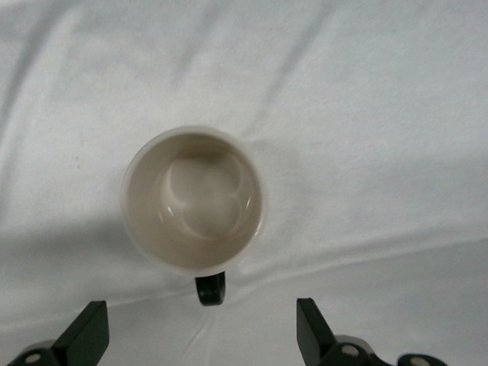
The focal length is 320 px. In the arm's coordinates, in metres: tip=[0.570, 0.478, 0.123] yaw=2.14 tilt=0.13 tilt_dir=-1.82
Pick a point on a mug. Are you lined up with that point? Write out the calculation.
Mug: pixel (192, 202)
Going straight down, the gripper lands at: (224, 250)
Gap right in the image ≈ -0.026 m
Gap up in the image ≈ 0.045 m
Image right, in the arm's axes = (cos(yaw), sin(yaw)) = (cos(2.14), sin(2.14)) = (-0.539, 0.842)
Image up, in the arm's axes = (-sin(yaw), cos(yaw)) = (-0.842, -0.539)
Move = gap right × image right + gap up × image up = -0.026 × (-0.539, 0.842) + 0.045 × (-0.842, -0.539) = (-0.024, -0.046) m
Target = tip + move = (0.570, 0.478) + (-0.024, -0.046) = (0.546, 0.432) m
Distance to move = √((-0.024)² + (-0.046)²) = 0.052 m
Lined up (within 0.02 m)? 0.052 ≥ 0.02, so no
